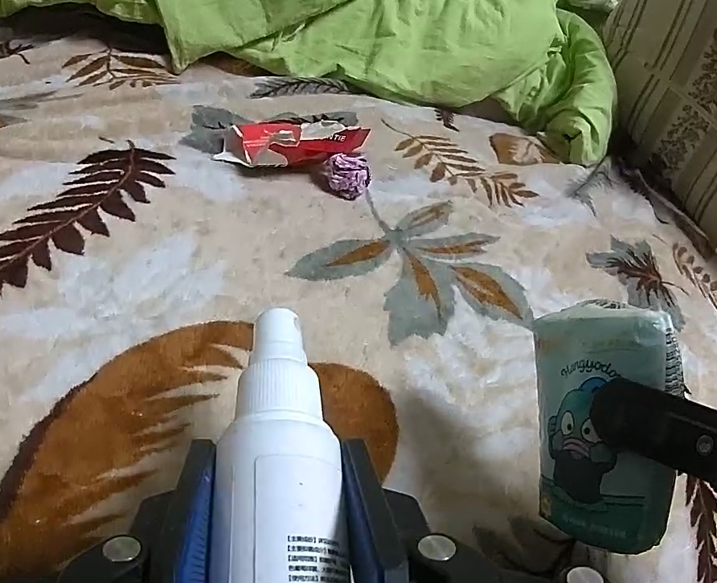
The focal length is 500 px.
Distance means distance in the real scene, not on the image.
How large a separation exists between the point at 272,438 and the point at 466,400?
0.452ft

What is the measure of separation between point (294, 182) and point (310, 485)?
265 millimetres

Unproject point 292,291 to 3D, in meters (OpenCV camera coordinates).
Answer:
(-0.033, 0.000, 0.242)

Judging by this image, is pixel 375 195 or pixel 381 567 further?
pixel 375 195

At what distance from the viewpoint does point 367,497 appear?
9.3 centimetres

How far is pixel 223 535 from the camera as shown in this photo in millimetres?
86

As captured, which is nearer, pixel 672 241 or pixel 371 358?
pixel 371 358

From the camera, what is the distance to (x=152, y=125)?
323 millimetres

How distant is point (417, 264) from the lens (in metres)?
0.300

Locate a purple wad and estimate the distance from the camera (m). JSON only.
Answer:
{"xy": [348, 170], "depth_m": 0.329}

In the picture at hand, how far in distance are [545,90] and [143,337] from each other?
29.05 inches

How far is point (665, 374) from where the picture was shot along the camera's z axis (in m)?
0.121

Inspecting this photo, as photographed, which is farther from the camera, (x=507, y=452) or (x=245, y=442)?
(x=507, y=452)

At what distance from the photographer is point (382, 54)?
1.900 feet

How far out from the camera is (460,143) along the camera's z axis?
52.6 cm

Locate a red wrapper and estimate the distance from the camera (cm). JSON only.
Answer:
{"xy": [294, 144], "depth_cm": 31.1}

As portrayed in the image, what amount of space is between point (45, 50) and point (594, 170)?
70.6 centimetres

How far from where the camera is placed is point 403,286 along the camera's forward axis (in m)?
0.278

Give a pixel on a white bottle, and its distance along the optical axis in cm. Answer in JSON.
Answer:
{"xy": [281, 513], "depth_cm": 8.8}

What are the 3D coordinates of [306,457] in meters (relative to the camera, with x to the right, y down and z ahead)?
(-0.010, 0.035, 0.099)
